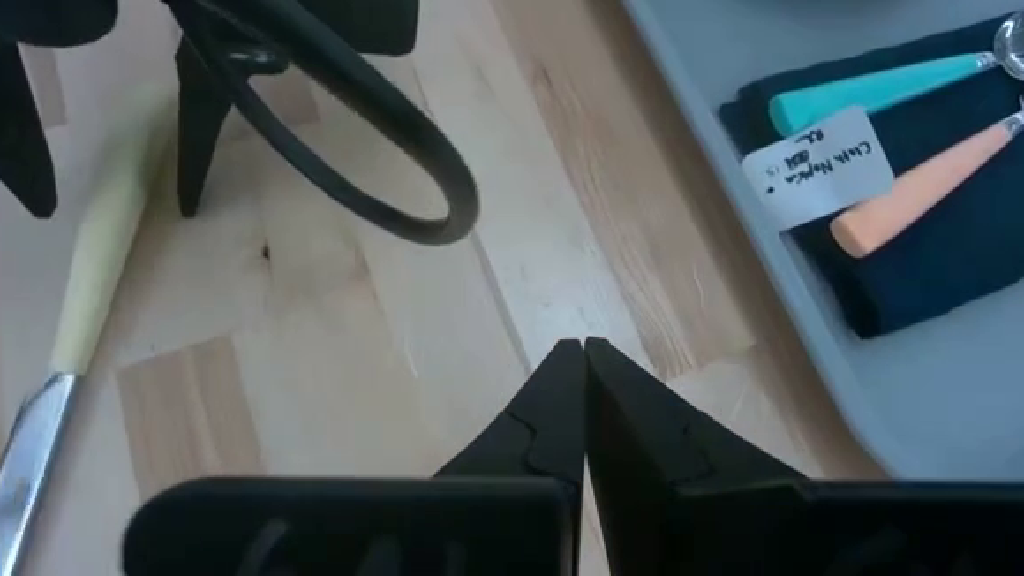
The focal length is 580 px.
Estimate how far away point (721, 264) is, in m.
0.236
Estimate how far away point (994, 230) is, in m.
0.239
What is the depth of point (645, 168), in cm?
24.6
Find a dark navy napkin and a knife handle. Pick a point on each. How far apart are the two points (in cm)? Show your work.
Dark navy napkin: pixel (1005, 228), depth ≈ 24.1 cm
Knife handle: pixel (142, 128), depth ≈ 22.2 cm
Difference in the image plane ≈ 35.6 cm
Depth difference = 24.1 - 22.2 = 1.9 cm
Straight-line distance = √(difference in the image plane² + depth difference²) = √(35.6² + 1.9²) = 35.7 cm
